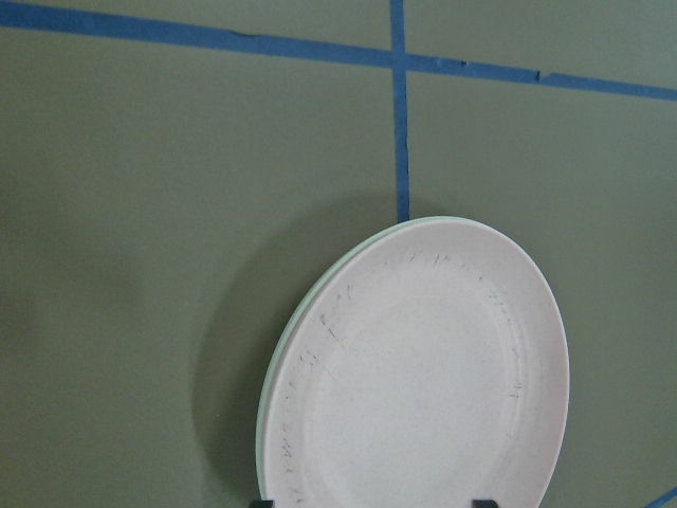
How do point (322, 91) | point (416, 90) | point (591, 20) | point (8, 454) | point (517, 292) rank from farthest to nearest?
point (591, 20)
point (517, 292)
point (416, 90)
point (322, 91)
point (8, 454)

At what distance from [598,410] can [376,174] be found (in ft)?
0.982

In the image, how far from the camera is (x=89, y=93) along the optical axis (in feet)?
0.703

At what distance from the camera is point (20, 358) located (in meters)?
0.209

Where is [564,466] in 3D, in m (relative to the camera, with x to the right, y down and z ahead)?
(0.185, 0.172, 0.403)

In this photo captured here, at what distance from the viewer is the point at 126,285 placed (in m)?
0.228

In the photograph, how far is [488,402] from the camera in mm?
334

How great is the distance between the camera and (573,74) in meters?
0.373

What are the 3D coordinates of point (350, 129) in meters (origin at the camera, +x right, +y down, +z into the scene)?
(0.007, -0.073, 0.280)

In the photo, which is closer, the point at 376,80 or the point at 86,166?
the point at 86,166

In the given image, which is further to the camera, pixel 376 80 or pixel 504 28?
pixel 504 28

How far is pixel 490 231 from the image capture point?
294 millimetres

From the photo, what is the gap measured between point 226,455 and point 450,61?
0.878ft

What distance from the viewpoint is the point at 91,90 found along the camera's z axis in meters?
0.215

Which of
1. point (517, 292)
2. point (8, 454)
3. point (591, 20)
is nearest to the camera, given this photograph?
point (8, 454)

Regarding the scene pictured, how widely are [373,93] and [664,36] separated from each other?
319mm

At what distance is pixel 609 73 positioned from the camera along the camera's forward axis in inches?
15.54

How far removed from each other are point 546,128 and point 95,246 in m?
0.310

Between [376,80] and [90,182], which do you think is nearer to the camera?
[90,182]

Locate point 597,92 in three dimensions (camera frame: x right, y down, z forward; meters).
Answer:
(0.204, -0.130, 0.389)

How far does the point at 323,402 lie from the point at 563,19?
0.323 m

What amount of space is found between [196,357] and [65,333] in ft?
0.196

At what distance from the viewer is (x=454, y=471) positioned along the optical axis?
324mm
